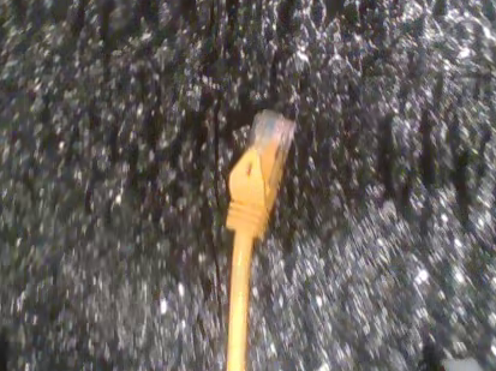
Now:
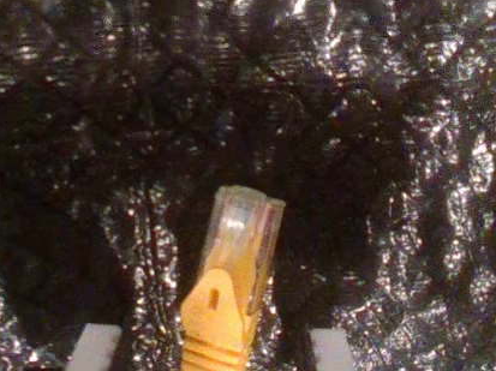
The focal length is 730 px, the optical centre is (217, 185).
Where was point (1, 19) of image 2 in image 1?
[152, 9]
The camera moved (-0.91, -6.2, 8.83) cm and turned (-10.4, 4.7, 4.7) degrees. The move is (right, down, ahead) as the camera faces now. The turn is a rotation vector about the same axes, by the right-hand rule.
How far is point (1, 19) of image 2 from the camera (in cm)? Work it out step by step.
In image 1: (152, 9)
Lens distortion: small
With the camera's turn undone = (152, 9) rotated by (10.4, -4.7, -4.7) degrees = (64, -133)
Disparity in y = -133 - 19 = -152 px
Pixels from centre = -133 - 185 = -318 px
Depth = (focal length * move down - pixels from centre * move ahead) / disparity = (730 * (-6.2) - (-318) * 8.83) / (-152) = (-4526 - (-2807.94)) / (-152) = -1718.06 / (-152) = 11.3 cm
